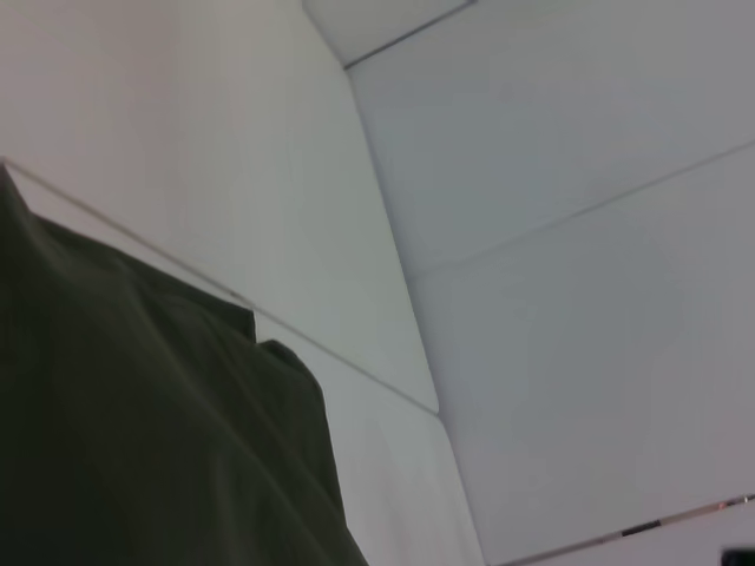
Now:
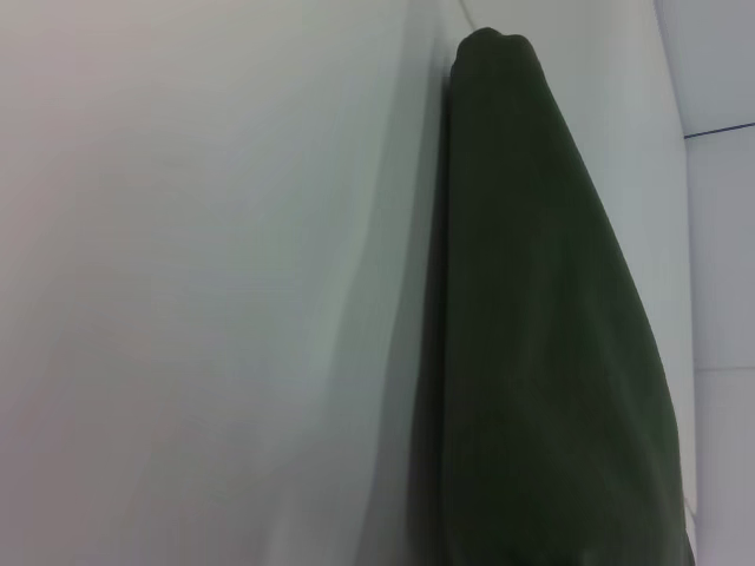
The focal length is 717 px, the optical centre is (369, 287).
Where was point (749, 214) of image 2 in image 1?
[415, 129]
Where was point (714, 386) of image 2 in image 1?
[425, 293]
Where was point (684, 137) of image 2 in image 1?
[346, 71]
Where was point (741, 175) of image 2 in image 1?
[400, 95]
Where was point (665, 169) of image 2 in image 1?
[322, 118]
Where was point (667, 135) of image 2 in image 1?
[316, 84]
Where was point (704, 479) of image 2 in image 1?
[438, 376]
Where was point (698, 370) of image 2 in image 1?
[411, 283]
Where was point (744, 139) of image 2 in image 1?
[395, 60]
